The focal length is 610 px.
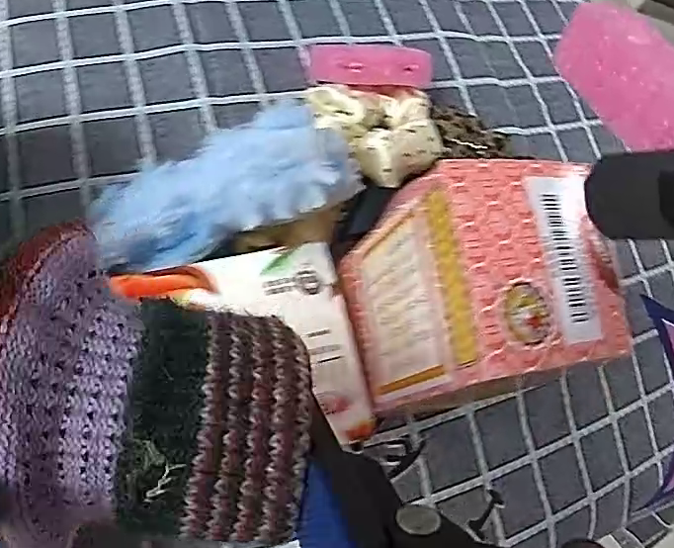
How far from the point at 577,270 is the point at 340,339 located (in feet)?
0.35

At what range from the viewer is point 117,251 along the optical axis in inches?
10.21

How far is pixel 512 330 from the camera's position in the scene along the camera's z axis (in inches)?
7.69

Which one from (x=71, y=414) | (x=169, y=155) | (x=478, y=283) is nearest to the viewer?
(x=71, y=414)

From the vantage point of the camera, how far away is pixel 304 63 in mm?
386

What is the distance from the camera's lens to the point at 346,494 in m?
0.09

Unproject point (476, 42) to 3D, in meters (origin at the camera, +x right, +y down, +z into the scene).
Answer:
(0.121, -0.177, 0.452)

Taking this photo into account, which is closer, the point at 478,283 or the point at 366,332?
the point at 478,283

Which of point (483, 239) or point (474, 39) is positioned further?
point (474, 39)

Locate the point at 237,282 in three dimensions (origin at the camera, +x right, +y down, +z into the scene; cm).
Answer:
(-4.2, 0.4, 25.5)

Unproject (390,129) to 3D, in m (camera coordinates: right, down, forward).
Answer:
(0.036, -0.087, 0.367)

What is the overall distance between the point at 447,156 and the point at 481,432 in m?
0.16

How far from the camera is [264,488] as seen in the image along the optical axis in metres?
0.10

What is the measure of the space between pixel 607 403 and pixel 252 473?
35.9 centimetres

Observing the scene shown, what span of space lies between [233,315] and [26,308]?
0.04 meters

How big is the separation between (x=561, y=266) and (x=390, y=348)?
7.8 cm

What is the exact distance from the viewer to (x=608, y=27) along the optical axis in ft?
0.43

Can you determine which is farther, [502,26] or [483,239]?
[502,26]

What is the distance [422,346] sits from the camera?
0.23 meters

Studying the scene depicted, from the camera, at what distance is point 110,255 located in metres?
0.26

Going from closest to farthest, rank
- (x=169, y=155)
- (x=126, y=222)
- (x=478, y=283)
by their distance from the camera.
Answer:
1. (x=478, y=283)
2. (x=126, y=222)
3. (x=169, y=155)

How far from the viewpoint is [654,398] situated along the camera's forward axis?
0.40m

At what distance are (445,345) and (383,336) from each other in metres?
0.05
